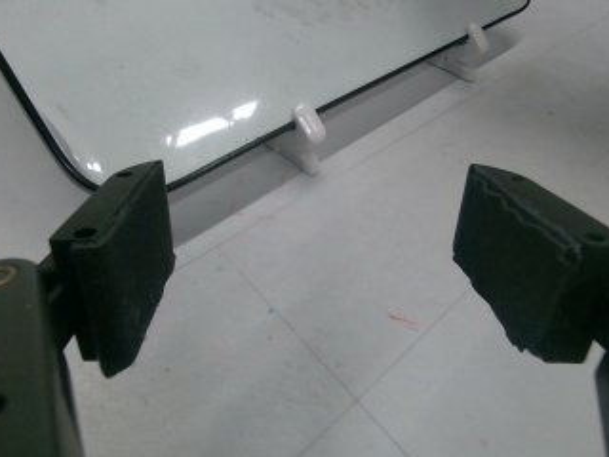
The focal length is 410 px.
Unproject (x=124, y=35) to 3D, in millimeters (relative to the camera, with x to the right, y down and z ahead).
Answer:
(-78, -83, 174)

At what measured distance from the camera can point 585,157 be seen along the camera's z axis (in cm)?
27.5

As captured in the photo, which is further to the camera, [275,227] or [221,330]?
[275,227]

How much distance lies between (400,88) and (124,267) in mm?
274

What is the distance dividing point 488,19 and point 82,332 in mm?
350

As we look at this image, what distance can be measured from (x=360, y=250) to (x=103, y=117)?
130mm

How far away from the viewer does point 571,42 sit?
38.6cm

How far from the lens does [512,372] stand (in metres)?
0.172

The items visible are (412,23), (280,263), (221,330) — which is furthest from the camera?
(412,23)

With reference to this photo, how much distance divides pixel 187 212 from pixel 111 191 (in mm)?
121

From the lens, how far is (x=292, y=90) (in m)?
0.217

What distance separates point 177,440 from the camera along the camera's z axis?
14.2 cm

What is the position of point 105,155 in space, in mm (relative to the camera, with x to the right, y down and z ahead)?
(-82, -30, 166)

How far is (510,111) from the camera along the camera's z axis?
301 millimetres

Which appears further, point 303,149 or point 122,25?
point 303,149

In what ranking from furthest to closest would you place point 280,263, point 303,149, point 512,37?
point 512,37
point 303,149
point 280,263

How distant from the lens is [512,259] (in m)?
0.089

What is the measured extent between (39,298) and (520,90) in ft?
1.150

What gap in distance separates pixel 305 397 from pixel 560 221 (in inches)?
4.38

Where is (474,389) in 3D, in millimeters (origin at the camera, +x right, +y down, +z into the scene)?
(67, 64, 165)

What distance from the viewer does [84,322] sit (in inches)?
3.05

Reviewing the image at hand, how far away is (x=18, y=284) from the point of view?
0.226ft
